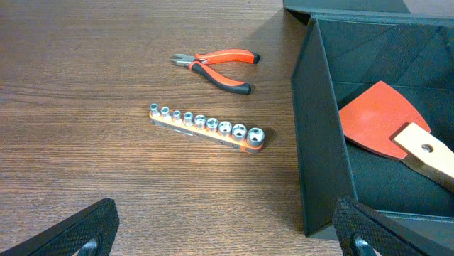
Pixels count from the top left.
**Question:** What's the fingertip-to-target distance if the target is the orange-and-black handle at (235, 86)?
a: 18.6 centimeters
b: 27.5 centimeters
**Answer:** a

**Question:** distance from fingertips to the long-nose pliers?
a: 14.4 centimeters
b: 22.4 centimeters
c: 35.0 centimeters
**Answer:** b

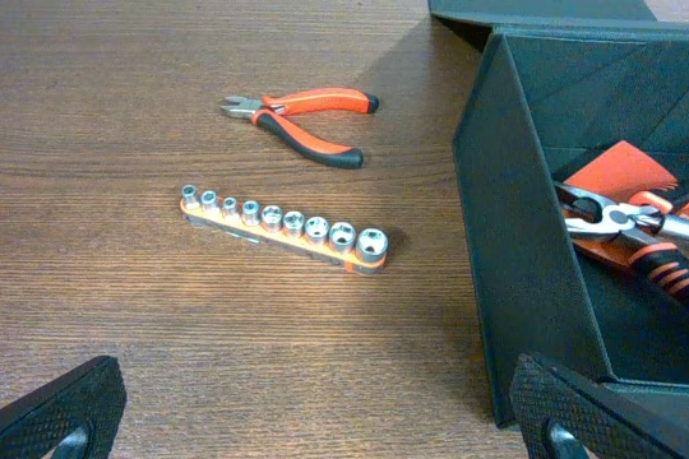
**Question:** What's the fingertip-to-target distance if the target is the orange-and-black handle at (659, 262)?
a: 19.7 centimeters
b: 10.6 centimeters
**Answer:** a

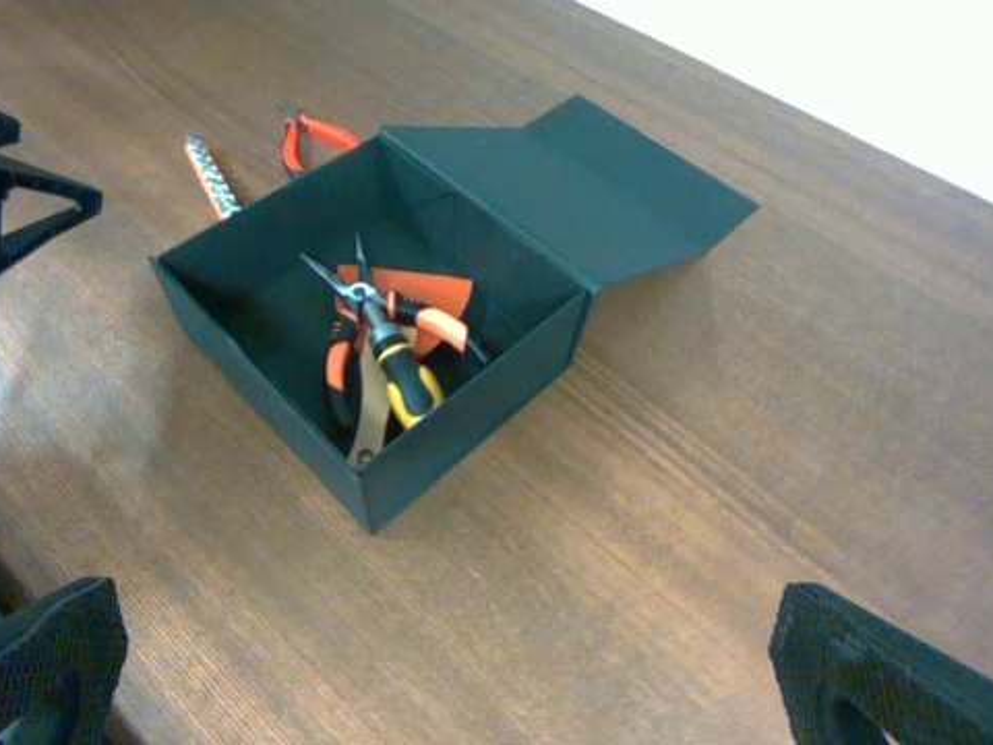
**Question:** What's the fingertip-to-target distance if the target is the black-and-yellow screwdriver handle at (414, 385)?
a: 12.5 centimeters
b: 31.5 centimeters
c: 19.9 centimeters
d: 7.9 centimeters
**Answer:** b

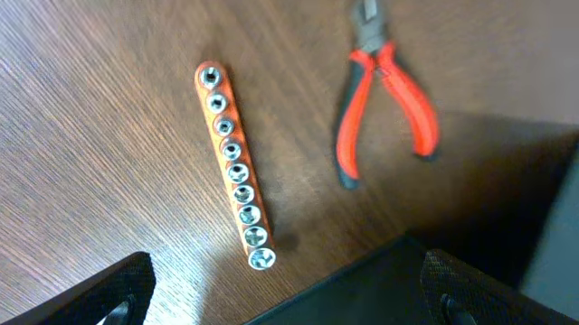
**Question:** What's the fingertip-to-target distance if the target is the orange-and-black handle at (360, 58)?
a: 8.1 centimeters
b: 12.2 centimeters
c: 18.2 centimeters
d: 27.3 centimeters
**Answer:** b

